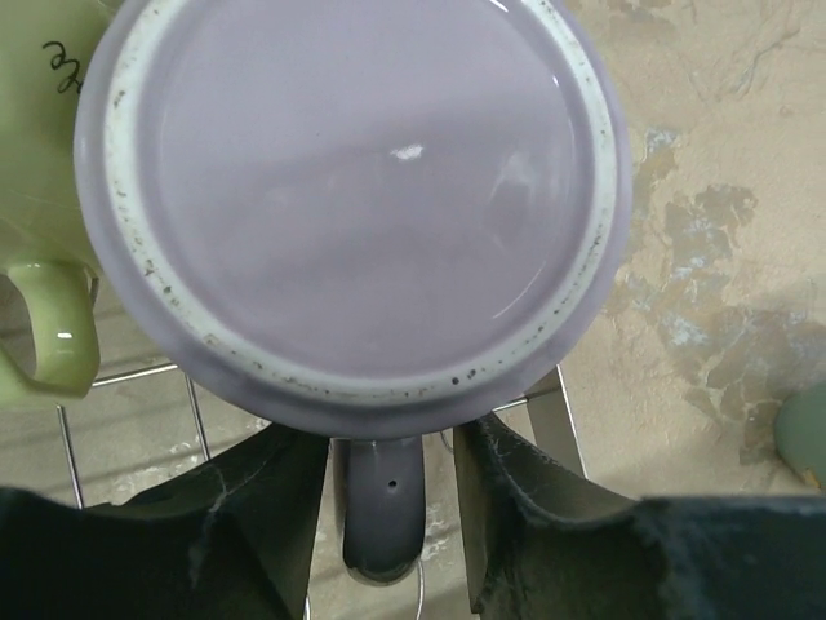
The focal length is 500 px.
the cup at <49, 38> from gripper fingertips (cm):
11.0
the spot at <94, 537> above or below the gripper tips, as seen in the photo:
below
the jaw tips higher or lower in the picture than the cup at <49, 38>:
lower
